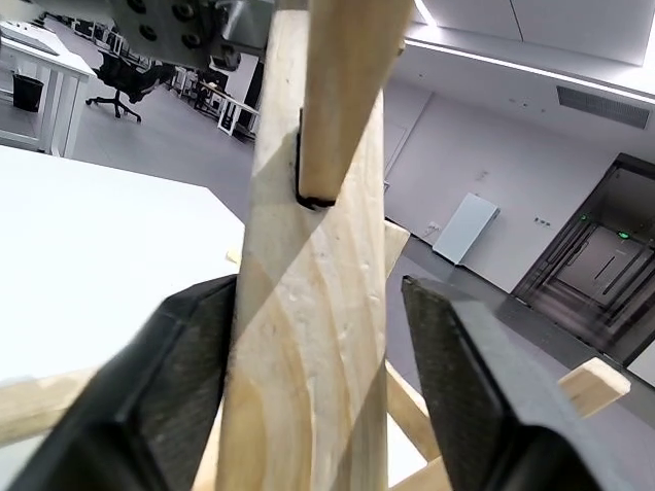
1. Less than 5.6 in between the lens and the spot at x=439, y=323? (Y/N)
Y
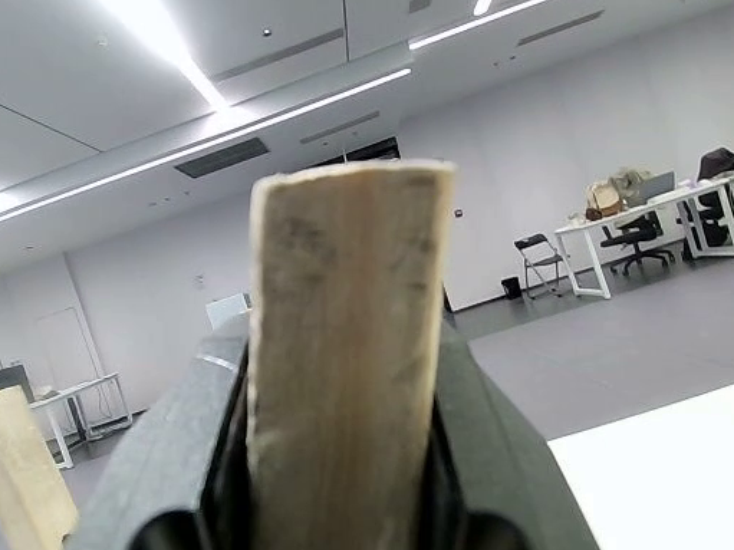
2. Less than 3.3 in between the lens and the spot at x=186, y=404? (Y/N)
Y
